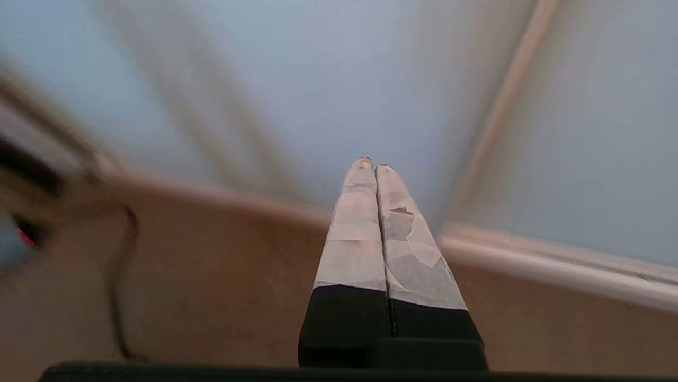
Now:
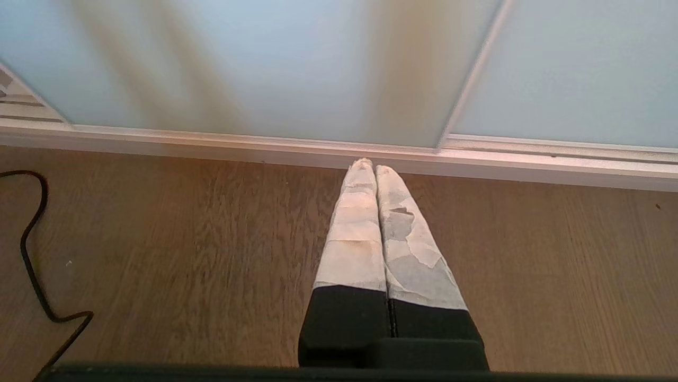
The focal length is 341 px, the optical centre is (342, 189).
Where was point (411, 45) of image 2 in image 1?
[488, 175]
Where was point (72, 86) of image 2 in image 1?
[168, 154]
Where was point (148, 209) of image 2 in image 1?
[215, 263]
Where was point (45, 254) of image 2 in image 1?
[127, 290]
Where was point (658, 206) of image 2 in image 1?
out of view
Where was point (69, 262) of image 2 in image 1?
[144, 302]
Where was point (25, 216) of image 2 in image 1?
[117, 251]
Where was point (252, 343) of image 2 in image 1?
out of view
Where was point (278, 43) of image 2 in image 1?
[353, 155]
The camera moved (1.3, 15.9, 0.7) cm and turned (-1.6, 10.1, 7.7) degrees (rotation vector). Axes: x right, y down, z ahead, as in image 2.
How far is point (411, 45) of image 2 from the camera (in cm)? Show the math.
In image 1: (488, 175)
Lens distortion: small
Corrected for the turn = (488, 175) rotated by (1.6, -10.1, -7.7) degrees = (418, 152)
Shift in y = 152 - 45 = 107 px
Pixels from centre = 152 - 189 = -37 px
Depth = (focal length * move down - pixels from centre * move ahead) / shift = (341 * 15.9 - (-37) * 0.7) / 107 = (5421.9 - (-25.9)) / 107 = 5447.8 / 107 = 50.9 cm
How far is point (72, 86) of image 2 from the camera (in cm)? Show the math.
In image 1: (168, 154)
Lens distortion: small
Corrected for the turn = (168, 154) rotated by (1.6, -10.1, -7.7) degrees = (79, 171)
Shift in y = 171 - 86 = 85 px
Pixels from centre = 171 - 189 = -18 px
Depth = (focal length * move down - pixels from centre * move ahead) / shift = (341 * 15.9 - (-18) * 0.7) / 85 = (5421.9 - (-12.6)) / 85 = 5434.5 / 85 = 63.9 cm
